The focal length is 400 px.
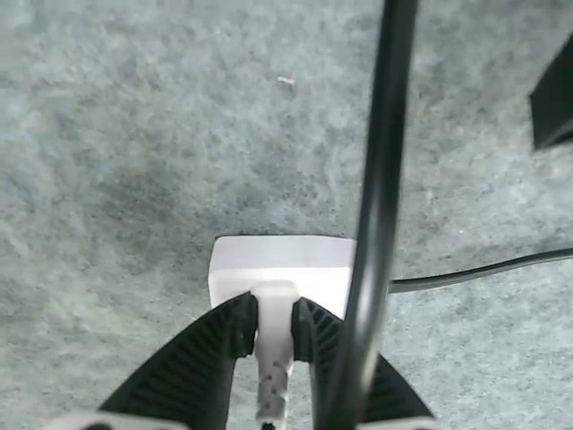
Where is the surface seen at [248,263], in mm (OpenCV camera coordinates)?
(-13, 13, 112)

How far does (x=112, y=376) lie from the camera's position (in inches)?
5.78

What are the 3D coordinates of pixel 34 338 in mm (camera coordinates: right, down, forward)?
(-86, 40, 133)

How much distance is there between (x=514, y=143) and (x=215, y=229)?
8.3cm

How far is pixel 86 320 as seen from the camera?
0.130 metres

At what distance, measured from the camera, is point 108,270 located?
119mm

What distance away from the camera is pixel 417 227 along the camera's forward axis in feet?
0.389

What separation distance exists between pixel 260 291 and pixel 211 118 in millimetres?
51

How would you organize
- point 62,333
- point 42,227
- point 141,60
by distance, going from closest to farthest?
point 141,60, point 42,227, point 62,333

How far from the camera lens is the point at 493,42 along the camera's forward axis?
91 millimetres

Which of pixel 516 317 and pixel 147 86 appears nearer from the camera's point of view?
pixel 147 86

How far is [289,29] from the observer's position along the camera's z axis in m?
0.086

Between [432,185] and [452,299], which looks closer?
[432,185]

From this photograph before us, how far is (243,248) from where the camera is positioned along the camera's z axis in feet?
0.370

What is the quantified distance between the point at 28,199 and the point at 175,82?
0.051 m

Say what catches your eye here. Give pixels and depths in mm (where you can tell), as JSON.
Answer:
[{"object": "white plug", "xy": [278, 264], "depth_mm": 113}, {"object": "thick black wire", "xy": [385, 161]}]

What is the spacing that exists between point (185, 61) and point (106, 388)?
124 millimetres

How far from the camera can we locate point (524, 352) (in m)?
0.156
